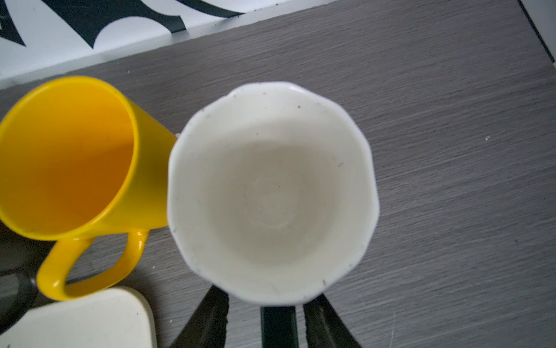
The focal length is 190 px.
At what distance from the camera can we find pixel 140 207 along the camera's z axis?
112mm

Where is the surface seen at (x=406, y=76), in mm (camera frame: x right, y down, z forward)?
(151, -100, 208)

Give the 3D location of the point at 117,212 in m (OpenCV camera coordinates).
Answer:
(-0.075, 0.017, 0.099)

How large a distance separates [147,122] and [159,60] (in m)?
0.162

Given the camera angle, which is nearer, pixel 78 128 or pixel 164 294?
pixel 78 128

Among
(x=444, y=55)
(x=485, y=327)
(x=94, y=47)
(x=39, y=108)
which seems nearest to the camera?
(x=39, y=108)

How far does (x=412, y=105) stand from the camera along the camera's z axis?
201 mm

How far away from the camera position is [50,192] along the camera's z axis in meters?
0.118

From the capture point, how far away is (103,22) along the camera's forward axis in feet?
0.736

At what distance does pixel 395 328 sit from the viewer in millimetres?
164

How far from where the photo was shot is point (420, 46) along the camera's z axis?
0.214 m

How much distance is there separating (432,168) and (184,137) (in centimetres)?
22.2

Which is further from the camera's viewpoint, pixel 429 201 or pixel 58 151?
pixel 429 201

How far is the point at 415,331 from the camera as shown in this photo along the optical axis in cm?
16.3

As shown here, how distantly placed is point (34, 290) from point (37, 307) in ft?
0.070

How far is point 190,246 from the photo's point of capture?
74 millimetres

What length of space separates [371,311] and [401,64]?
23.4 cm

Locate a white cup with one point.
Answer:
(271, 193)
